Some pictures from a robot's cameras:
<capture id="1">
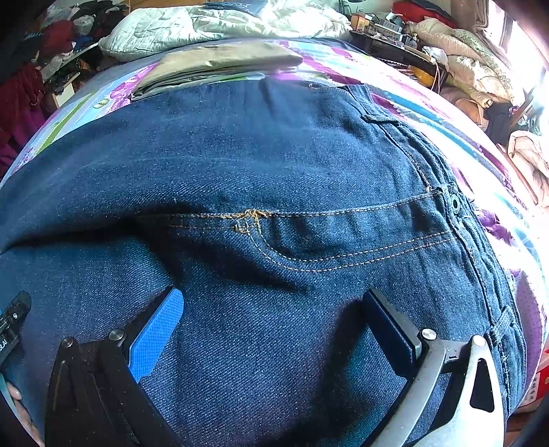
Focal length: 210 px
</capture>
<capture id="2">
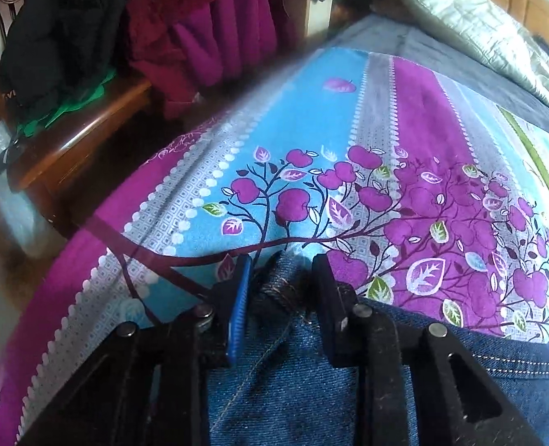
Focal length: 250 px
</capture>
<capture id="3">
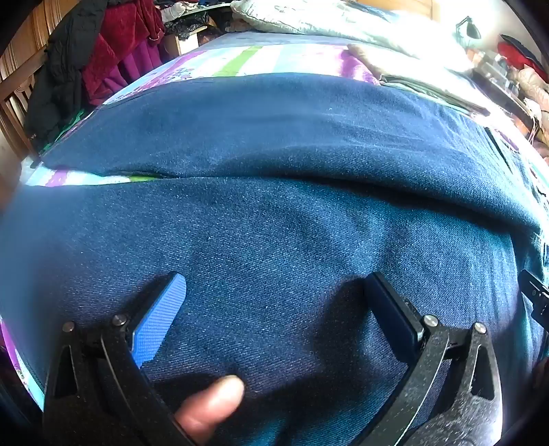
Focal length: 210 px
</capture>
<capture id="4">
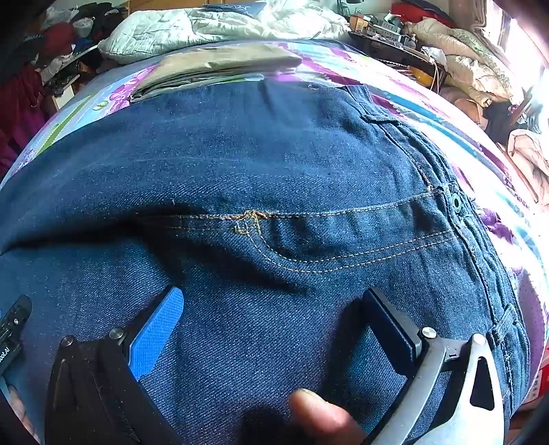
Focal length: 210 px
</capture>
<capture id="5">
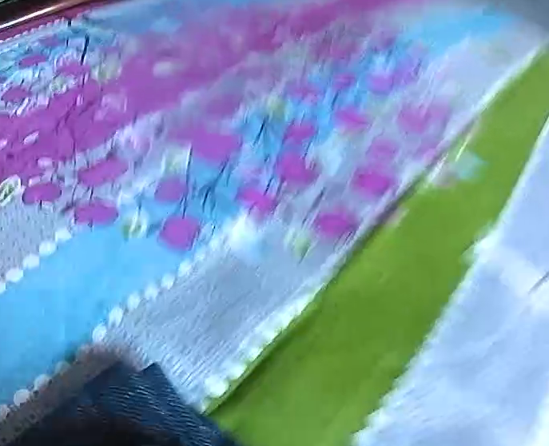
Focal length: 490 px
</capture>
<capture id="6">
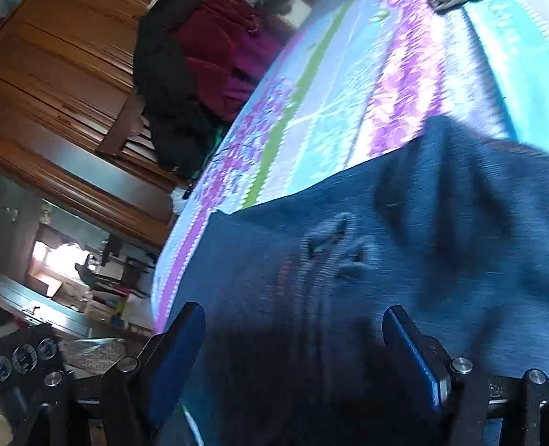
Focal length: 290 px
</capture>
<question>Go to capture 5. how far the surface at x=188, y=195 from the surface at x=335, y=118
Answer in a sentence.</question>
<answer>The real-world distance between the surface at x=188, y=195 and the surface at x=335, y=118 is approximately 12.9 cm.</answer>
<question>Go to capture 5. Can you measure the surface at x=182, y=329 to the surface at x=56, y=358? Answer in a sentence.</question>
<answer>The 3D distance between the surface at x=182, y=329 and the surface at x=56, y=358 comes to 5.2 cm.</answer>
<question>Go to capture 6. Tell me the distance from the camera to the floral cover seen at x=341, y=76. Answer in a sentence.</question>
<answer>Along the camera's viewing axis, the floral cover seen at x=341, y=76 is 32.4 cm out.</answer>
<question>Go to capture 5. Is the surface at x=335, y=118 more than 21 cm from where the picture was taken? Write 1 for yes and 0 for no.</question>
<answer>1</answer>
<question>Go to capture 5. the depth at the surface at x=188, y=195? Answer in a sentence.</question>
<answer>Looking through the camera, the surface at x=188, y=195 is about 25.1 cm away.</answer>
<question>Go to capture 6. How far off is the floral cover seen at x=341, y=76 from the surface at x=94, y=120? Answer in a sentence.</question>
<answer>Between the surface at x=94, y=120 and the floral cover seen at x=341, y=76, the distance is 154.2 cm.</answer>
